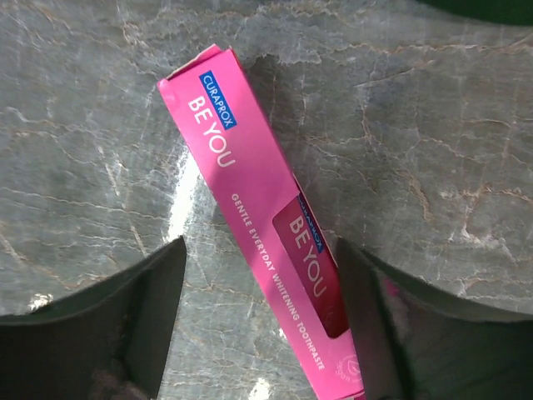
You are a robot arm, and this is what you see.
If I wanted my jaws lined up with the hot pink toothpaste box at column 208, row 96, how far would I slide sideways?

0.8 inches to the left.

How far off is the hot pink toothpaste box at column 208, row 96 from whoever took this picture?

4.9 inches.

